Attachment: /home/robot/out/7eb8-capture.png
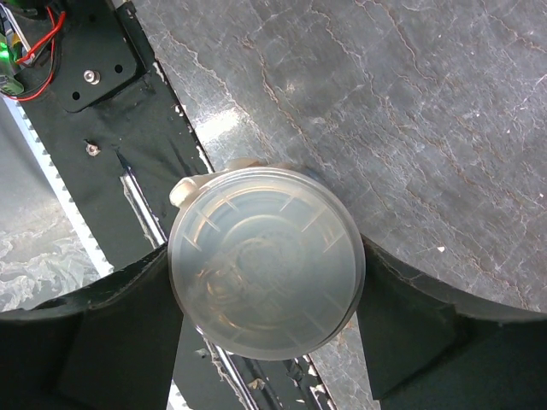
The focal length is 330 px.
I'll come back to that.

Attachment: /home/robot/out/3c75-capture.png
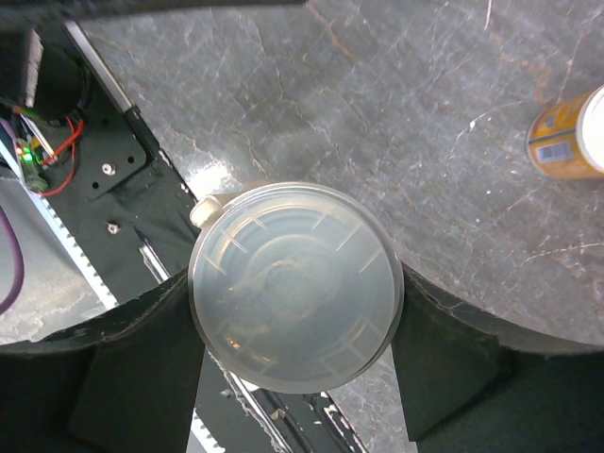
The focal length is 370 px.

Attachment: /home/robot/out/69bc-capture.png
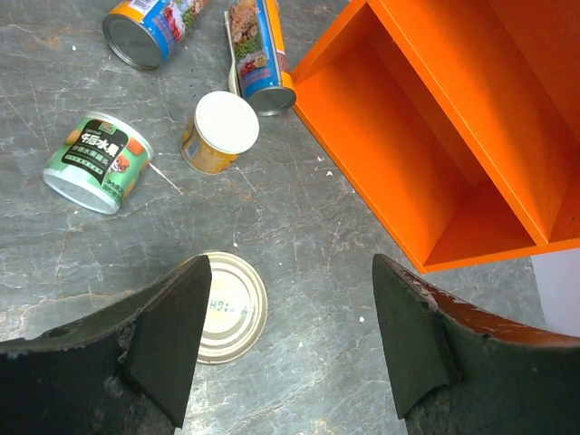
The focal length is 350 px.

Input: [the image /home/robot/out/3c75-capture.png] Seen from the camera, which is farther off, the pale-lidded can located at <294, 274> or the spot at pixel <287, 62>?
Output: The spot at pixel <287, 62>.
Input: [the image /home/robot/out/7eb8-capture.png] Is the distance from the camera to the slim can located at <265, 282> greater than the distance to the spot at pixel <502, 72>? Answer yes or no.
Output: No.
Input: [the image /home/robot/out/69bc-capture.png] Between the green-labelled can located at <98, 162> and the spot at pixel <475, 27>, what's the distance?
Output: 45.3 cm.
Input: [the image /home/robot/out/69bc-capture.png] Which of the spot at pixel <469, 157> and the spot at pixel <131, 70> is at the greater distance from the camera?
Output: The spot at pixel <469, 157>.
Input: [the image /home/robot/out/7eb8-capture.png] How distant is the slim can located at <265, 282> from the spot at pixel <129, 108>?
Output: 20.5 cm.
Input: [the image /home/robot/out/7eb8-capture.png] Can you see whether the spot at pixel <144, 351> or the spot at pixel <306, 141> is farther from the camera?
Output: The spot at pixel <306, 141>.
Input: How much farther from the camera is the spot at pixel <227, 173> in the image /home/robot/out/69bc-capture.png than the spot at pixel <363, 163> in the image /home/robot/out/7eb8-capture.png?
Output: 18.4 cm.
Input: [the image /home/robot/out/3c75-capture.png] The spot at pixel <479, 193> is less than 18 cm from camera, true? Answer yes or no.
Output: No.
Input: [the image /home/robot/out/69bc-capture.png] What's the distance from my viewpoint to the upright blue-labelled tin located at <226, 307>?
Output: 26.8 cm.
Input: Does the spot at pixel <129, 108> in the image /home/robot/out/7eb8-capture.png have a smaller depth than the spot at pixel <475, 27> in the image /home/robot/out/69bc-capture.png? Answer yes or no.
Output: Yes.
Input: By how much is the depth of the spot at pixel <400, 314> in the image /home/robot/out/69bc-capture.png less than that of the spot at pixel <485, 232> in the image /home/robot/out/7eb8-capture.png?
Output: 12.5 cm.
